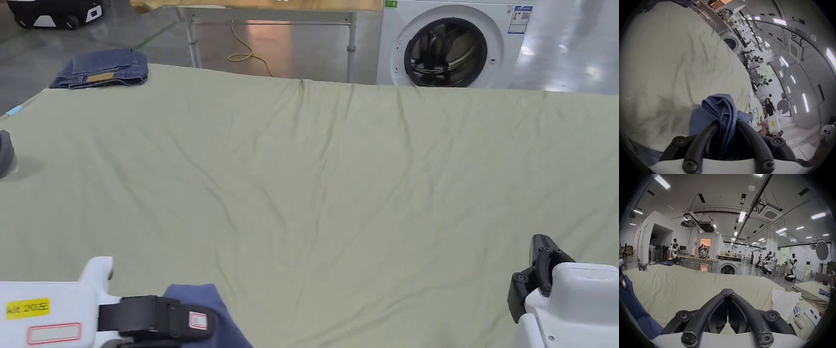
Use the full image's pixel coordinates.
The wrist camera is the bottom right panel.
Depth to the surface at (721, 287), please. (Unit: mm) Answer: 563 millimetres.
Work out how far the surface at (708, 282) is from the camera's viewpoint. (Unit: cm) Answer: 62.3 centimetres.
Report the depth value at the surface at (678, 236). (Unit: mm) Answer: 4213 millimetres.
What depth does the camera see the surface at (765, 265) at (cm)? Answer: 395.4 centimetres.
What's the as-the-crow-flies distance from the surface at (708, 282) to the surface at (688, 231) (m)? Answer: 6.895 metres.
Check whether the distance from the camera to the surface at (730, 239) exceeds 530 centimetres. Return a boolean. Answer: True
